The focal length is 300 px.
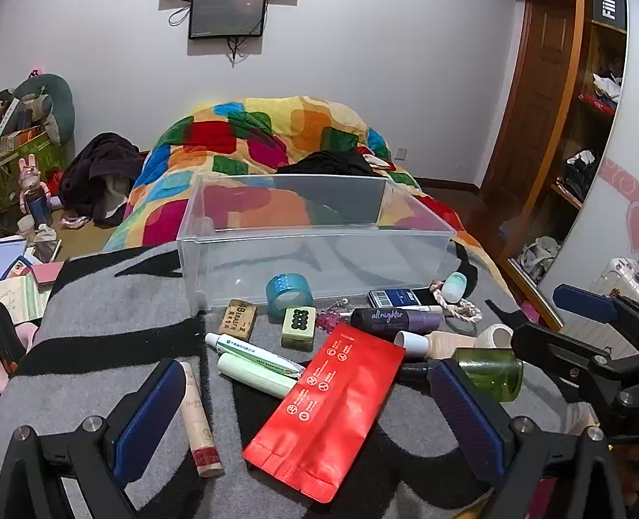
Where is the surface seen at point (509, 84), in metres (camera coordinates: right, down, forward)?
(1.525, -1.431, 1.700)

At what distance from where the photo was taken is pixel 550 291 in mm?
1135

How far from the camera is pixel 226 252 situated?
220mm

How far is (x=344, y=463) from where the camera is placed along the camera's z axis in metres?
0.130

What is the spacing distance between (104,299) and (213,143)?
2.136 feet

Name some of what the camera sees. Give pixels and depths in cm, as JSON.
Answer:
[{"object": "green mahjong-like tile", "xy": [299, 325], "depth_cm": 22.7}, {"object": "tan stick", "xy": [200, 424], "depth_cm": 14.7}]

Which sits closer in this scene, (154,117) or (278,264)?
(278,264)

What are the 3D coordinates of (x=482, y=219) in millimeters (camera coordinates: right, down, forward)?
(1224, -313, 1980)

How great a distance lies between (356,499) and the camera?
0.127 metres

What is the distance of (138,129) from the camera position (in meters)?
1.403

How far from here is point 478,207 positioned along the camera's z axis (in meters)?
2.151

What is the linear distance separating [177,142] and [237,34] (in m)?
0.972

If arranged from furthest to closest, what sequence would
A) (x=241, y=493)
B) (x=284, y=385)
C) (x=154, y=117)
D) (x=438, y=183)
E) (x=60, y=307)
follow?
1. (x=438, y=183)
2. (x=154, y=117)
3. (x=60, y=307)
4. (x=284, y=385)
5. (x=241, y=493)

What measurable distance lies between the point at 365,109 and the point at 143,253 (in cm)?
182.5

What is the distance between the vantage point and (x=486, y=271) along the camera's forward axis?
14.48 inches

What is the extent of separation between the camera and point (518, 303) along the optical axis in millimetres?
1257

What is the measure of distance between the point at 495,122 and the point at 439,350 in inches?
100.99

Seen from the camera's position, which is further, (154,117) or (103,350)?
(154,117)
